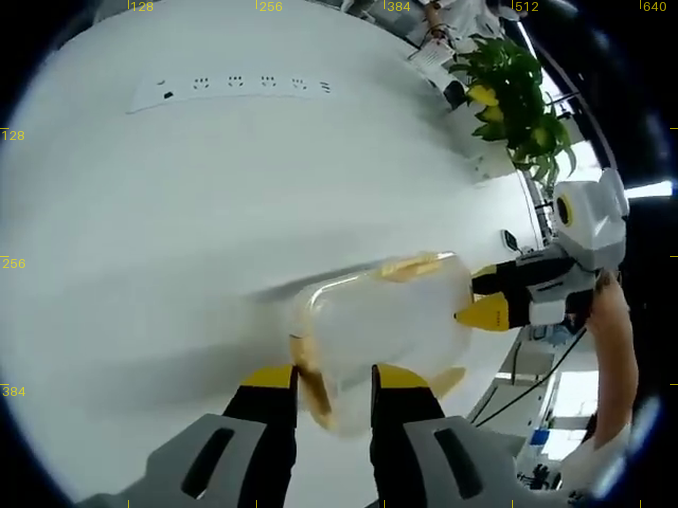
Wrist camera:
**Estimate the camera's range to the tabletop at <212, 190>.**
It's about 16.4 cm away.

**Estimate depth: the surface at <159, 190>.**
Roughly 13.9 cm from the viewpoint.

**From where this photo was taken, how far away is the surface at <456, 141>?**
It's roughly 42.0 cm from the lens.

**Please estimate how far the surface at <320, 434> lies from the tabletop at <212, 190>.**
Looks like 24.7 cm.

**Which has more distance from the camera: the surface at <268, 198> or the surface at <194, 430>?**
Looks like the surface at <268, 198>.

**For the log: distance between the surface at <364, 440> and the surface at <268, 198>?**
I'd say 27.5 cm.

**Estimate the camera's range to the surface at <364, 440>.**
19.3 cm, roughly.

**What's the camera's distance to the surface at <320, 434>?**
Roughly 17.3 cm.

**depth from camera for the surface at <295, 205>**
It's about 19.9 cm away.

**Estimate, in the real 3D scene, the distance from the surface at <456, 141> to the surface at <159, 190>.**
roughly 57.2 cm

